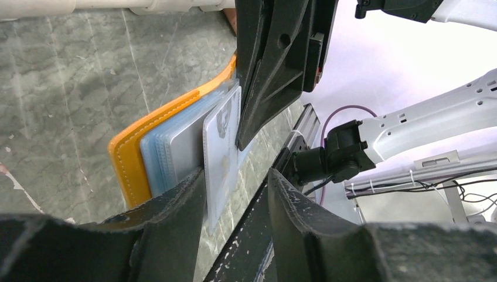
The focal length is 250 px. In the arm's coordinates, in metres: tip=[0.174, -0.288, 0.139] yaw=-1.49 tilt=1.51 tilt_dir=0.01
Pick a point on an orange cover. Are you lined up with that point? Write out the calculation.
Orange cover: pixel (123, 148)
Spot straight below the gripper: (218, 178)
Gap right in the picture ≈ -0.063 m
Gap up in the picture ≈ -0.013 m, after correcting for the viewing angle (in raw pixels, the point is above the landing spot)
Picture right, in the arm's axes = (cos(yaw), sin(yaw)) = (cos(-1.49), sin(-1.49)) = (0.081, -0.997)
Picture up, in the arm's axes = (-sin(yaw), cos(yaw)) = (0.997, 0.081)
Move = gap right · picture right + gap up · picture up = -0.063 · (0.081, -0.997) + (-0.013) · (0.997, 0.081) = (-0.018, 0.062) m
New position = tip + move = (0.174, -0.288) + (-0.018, 0.062) = (0.156, -0.226) m
Length of the move = √((-0.018)² + 0.062²) = 0.065 m
Lined up (within 0.02 m)? 0.065 ≥ 0.02, so no
